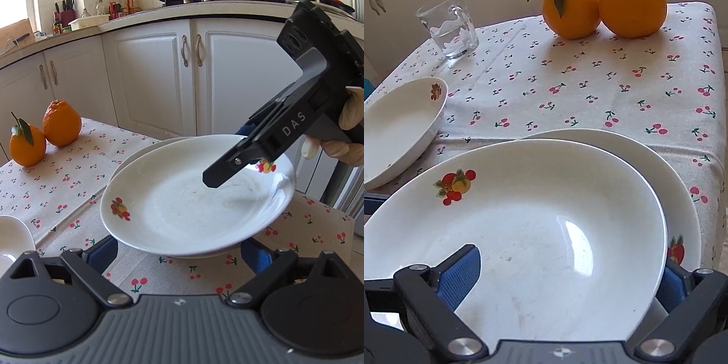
Seen from the camera, the deep white dish at column 393, row 131 lies at a depth of 16in.
The deep white dish at column 393, row 131 and the surface at column 601, row 2 sit about 12in from each other.
Of the surface at column 698, row 68 and the surface at column 601, row 2, the one with the larger depth is the surface at column 601, row 2.
The distance from the camera to the surface at column 445, row 167 is 8in.
The estimated distance from the surface at column 569, row 12 to the surface at column 445, row 167 is 10in.
